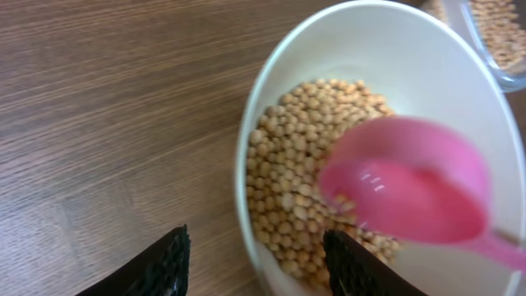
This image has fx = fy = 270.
Along the approach vector, what's the offset from the TCP to the pink scoop at pixel (406, 168)? 2.9 cm ahead.
With a tolerance of 3.1 cm, is the gripper pointed at the pink scoop at pixel (406, 168)? Answer yes or no. no
What lateral and vertical jog brings the TCP onto the line toward the white bowl at pixel (375, 41)? Go 6.4 cm right and 6.1 cm up.
Question for the scene: gripper goes 6.2 cm ahead in its facing direction — is the white bowl at pixel (375, 41) still beyond it? Answer yes or no. yes
